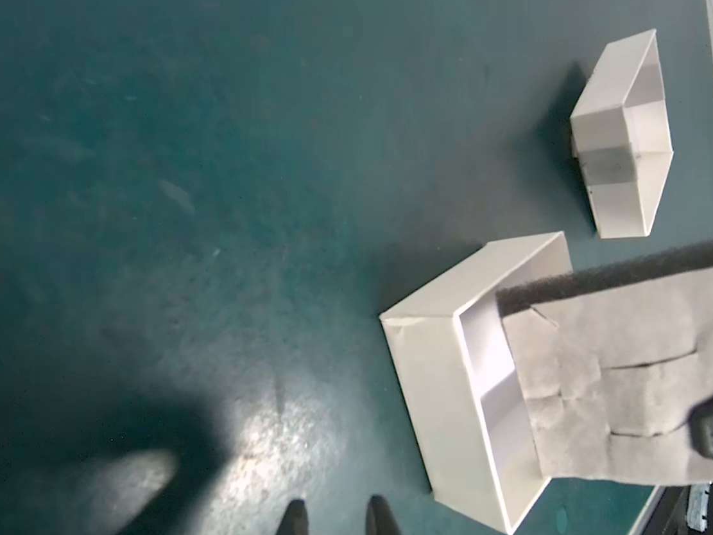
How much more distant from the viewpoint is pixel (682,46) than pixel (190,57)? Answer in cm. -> 29
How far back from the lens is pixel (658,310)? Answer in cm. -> 12
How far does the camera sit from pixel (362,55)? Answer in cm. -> 15
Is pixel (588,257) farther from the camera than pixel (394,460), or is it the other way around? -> pixel (588,257)
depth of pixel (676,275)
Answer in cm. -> 12
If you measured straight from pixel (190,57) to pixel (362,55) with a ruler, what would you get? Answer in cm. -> 6
